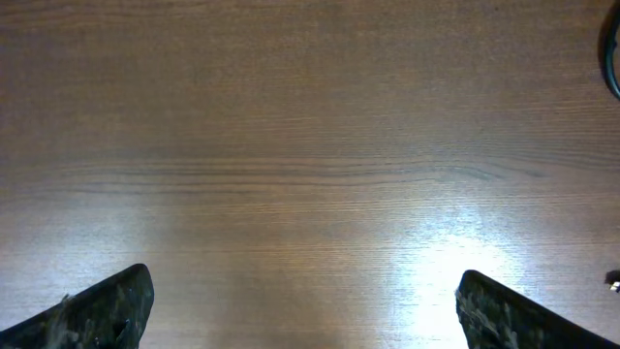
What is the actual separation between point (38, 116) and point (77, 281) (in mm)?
191

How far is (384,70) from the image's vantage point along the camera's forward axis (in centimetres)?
28.5

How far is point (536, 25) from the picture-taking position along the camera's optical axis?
10.62 inches

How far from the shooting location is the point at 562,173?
0.304 metres

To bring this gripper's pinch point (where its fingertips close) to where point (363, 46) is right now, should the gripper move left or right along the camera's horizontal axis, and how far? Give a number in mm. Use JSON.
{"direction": "right", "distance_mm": 50}

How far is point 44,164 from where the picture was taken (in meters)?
0.326

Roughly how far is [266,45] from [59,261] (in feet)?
1.108

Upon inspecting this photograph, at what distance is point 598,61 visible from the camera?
276mm

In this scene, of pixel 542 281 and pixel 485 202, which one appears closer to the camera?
pixel 485 202

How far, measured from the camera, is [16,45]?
29.4cm

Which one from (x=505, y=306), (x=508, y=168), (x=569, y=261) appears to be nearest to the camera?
(x=505, y=306)

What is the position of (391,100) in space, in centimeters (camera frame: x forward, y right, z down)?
(29.2, 7.8, -6.8)

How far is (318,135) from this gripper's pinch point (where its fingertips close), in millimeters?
222

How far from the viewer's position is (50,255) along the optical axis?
1.166ft

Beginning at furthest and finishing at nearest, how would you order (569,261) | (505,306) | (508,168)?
(569,261) > (508,168) > (505,306)

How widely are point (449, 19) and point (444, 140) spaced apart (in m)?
0.106

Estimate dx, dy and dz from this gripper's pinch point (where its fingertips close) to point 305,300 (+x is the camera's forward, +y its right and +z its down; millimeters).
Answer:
(262, -2, 109)

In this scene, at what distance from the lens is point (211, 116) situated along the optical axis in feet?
0.997

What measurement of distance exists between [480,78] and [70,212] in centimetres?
44.0

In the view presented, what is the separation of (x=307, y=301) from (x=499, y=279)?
211mm

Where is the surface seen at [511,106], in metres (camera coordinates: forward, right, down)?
(0.289, 0.189, -0.062)

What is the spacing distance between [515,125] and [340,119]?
0.165 meters

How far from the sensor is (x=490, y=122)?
29.4cm

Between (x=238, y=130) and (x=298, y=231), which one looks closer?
(x=238, y=130)

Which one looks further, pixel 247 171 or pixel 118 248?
pixel 118 248

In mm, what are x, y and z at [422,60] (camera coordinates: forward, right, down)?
(282, 104, -101)

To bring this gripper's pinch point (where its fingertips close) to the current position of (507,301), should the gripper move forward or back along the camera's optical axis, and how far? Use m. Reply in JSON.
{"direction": "back", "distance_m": 0.020}
